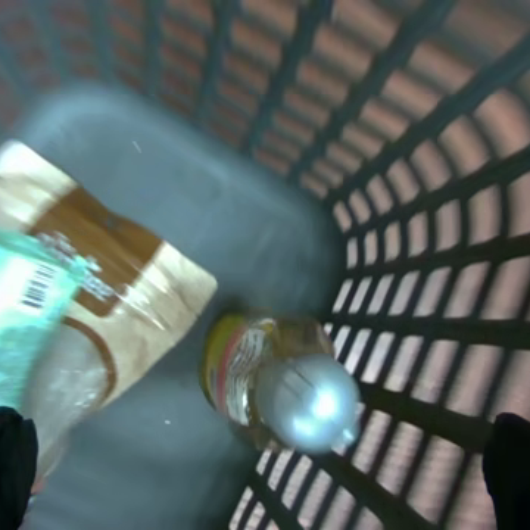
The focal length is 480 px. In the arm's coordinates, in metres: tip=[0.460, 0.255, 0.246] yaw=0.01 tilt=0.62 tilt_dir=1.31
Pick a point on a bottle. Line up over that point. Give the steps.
Bottle: pixel (276, 383)
Where the gripper would land: (185, 365)
Offset right in the image ~ 0.021 m
Offset up in the image ~ 0.004 m
Image right, in the arm's axes = (cos(yaw), sin(yaw)) = (cos(0.01), sin(0.01)) = (1.000, 0.010)
Image up, in the arm's axes = (-sin(yaw), cos(yaw)) = (-0.010, 1.000)
Move = offset right * image right + offset up * image up = 0.021 * (1.000, 0.010) + 0.004 * (-0.010, 1.000) = (0.021, 0.004) m
Goal = tip + move = (0.460, 0.255) + (0.021, 0.004) = (0.481, 0.259) m
Length of the move = sqrt(0.021**2 + 0.004**2) = 0.021 m
Lined up already (within 0.02 m)? 0.021 >= 0.02, so no
